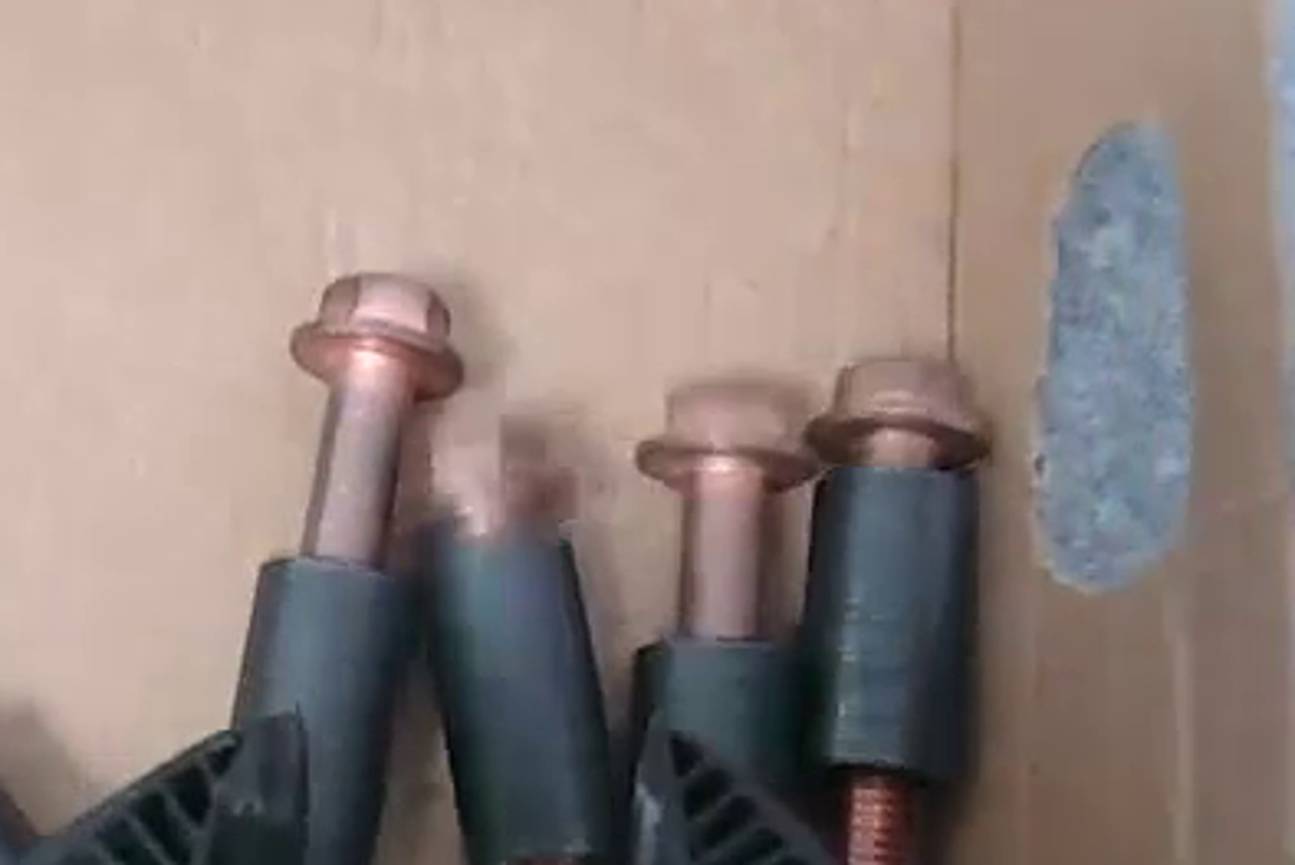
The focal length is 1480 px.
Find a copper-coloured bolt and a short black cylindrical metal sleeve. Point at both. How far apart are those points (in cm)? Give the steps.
Copper-coloured bolt: pixel (734, 452), depth ≈ 17.1 cm
Short black cylindrical metal sleeve: pixel (895, 534), depth ≈ 16.6 cm
Difference across the image ≈ 2.0 cm
Depth difference = 17.1 - 16.6 = 0.5 cm
Straight-line distance = √(difference across the image² + depth difference²) = √(2.0² + 0.5²) = 2.1 cm
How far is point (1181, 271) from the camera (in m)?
0.140
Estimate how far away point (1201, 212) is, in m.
0.138
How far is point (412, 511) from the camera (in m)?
0.180
